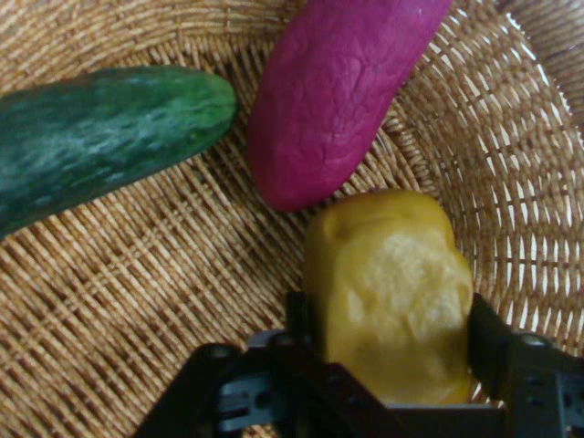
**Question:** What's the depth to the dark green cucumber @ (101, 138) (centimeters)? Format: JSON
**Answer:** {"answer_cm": 16.8}

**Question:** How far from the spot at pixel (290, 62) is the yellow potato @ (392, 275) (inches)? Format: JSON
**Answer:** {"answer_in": 3.1}

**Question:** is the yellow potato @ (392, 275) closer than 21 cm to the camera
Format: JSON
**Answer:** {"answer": true}

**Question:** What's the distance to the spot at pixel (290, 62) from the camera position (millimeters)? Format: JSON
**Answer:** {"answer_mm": 184}

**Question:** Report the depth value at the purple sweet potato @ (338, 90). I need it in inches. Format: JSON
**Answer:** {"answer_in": 7.0}

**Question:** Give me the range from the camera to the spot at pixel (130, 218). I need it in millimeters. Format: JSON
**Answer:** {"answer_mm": 215}

